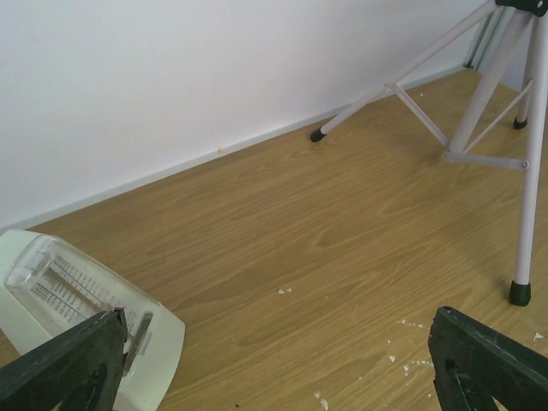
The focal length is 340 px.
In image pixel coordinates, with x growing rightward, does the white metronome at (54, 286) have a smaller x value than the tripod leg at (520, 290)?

Yes.

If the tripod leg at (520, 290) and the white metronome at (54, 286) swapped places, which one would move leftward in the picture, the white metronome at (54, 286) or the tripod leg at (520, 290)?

The tripod leg.

